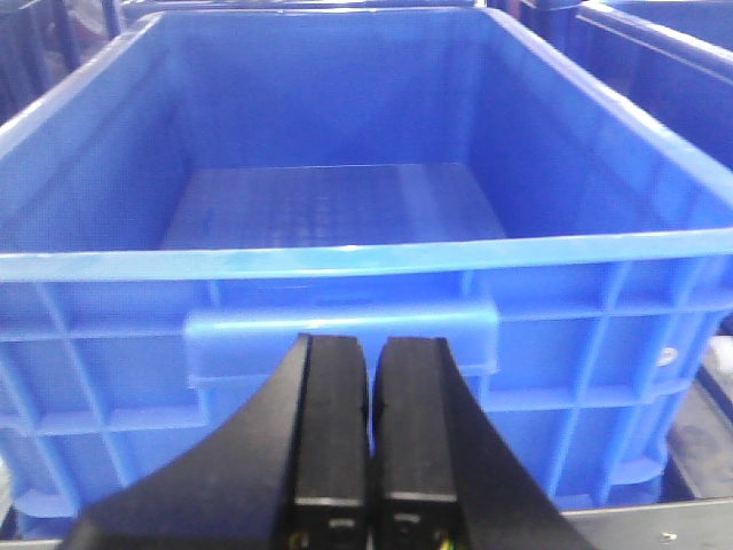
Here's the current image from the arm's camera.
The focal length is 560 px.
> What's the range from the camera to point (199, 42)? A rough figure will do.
53 centimeters.
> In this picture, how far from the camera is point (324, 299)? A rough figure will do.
19 centimeters.
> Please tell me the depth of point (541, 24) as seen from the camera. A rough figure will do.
64 centimeters.
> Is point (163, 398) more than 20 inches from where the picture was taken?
No.
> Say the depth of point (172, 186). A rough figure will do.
50 centimeters.
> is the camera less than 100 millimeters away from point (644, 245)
No.
